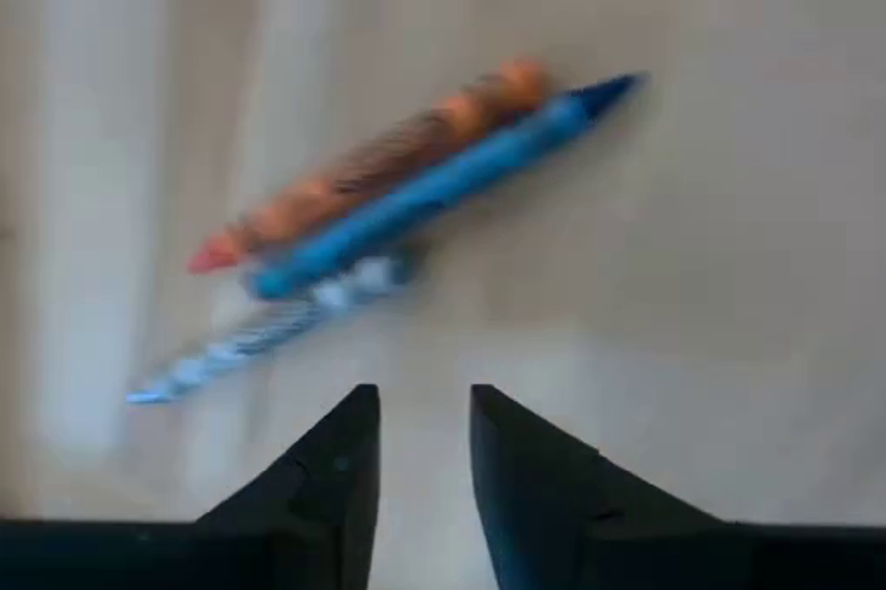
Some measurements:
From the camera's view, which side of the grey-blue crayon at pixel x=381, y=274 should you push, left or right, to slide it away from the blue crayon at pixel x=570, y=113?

right

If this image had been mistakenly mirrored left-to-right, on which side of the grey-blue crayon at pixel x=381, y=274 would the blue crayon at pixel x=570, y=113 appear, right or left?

left

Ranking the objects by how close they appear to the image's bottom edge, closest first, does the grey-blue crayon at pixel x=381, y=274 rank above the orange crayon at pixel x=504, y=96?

yes

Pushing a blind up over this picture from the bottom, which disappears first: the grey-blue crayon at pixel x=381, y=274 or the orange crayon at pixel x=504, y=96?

the grey-blue crayon

